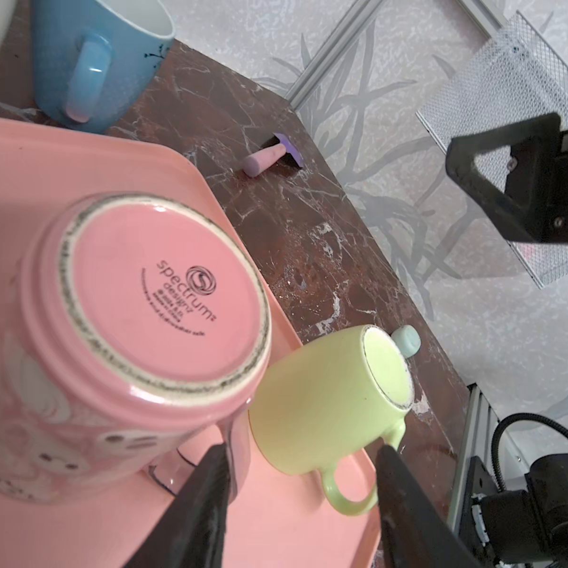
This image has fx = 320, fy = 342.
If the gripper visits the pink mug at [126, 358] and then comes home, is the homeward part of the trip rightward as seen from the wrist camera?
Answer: Yes
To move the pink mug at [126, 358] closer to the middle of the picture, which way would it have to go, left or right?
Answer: Right
